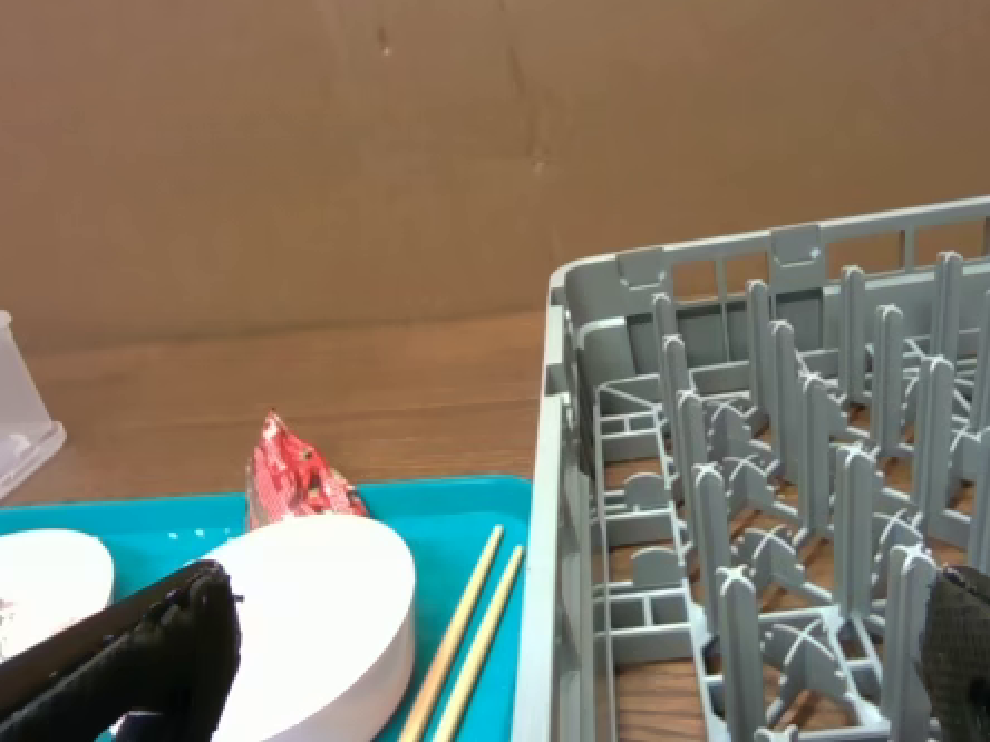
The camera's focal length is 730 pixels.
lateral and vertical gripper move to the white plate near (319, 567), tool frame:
122 millimeters to the left, then 167 millimeters down
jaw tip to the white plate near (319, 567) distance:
282 millimeters
